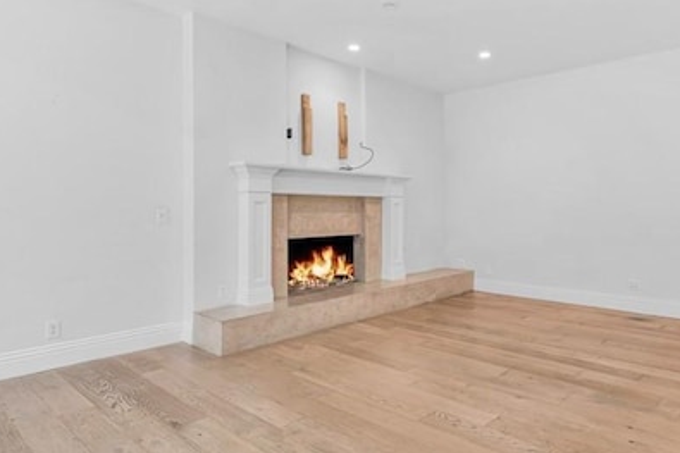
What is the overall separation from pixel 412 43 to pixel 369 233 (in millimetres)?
1970

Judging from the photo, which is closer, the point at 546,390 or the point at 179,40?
the point at 546,390

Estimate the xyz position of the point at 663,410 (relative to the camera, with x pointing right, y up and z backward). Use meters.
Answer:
(1.60, -0.90, -2.15)

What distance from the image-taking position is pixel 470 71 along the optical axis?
4.77 meters

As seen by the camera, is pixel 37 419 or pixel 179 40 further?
pixel 179 40

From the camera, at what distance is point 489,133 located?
5323 mm

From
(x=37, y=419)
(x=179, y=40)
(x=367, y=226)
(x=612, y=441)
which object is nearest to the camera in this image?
(x=612, y=441)

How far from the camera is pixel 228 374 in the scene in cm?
293

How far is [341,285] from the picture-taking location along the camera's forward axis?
4785 mm

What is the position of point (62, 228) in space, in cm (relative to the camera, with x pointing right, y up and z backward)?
(-173, 1, -318)

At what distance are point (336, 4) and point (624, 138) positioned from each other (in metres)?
3.06

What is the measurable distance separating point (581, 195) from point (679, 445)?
3.18m

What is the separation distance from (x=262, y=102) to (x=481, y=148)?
278 cm

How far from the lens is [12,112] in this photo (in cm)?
297

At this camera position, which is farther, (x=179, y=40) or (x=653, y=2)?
(x=179, y=40)

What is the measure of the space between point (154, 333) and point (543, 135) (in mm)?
4178

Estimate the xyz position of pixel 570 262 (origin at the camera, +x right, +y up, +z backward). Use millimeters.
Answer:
(2455, -374, -4639)

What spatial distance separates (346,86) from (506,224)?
7.85 feet

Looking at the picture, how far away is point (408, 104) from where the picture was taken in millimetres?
5391

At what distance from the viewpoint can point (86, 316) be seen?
10.8 feet

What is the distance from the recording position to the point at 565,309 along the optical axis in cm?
436

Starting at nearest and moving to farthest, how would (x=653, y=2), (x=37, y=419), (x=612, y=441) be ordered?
1. (x=612, y=441)
2. (x=37, y=419)
3. (x=653, y=2)

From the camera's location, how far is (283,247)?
4.22m
